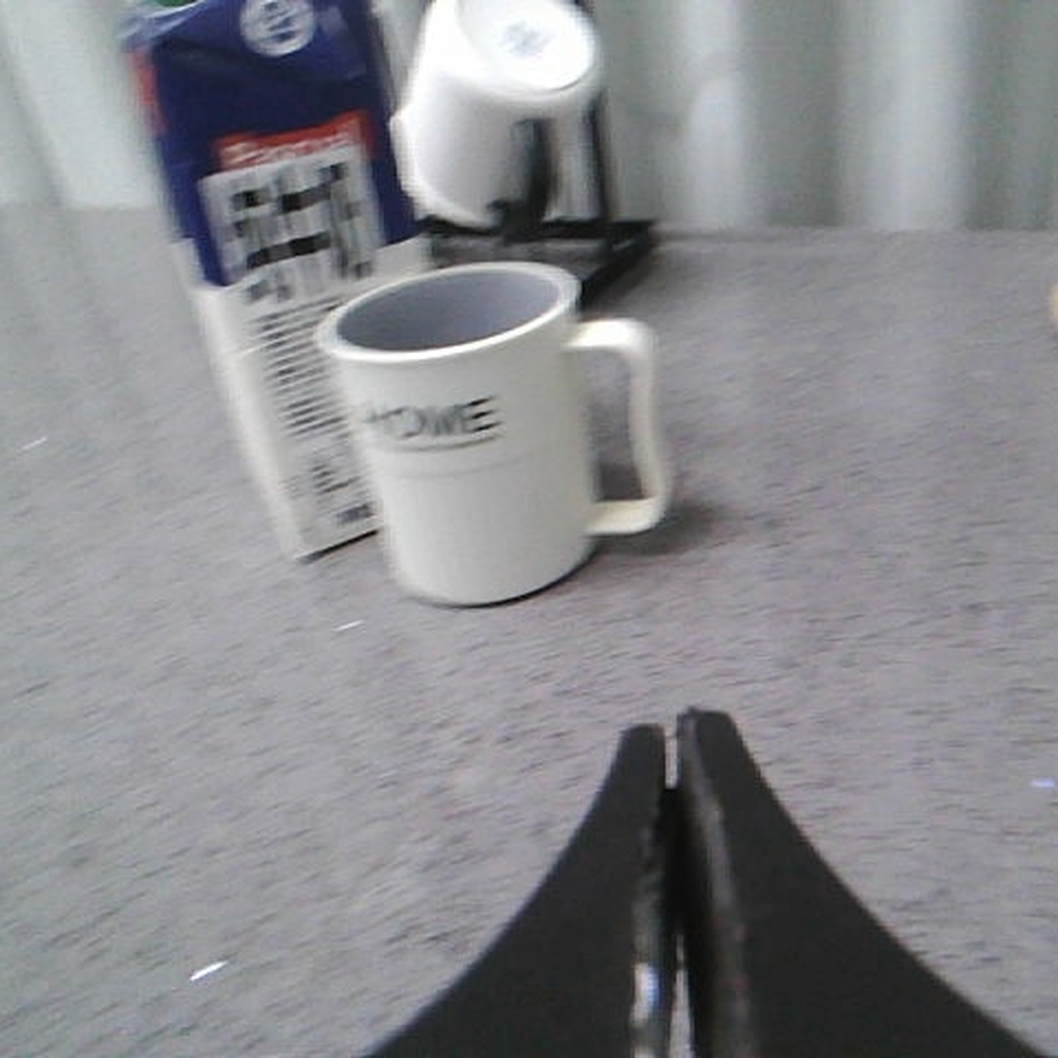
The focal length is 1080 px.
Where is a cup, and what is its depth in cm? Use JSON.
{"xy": [457, 362], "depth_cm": 32.1}
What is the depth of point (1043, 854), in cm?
25.7
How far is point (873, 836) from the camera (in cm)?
26.7
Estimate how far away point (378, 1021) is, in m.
0.24
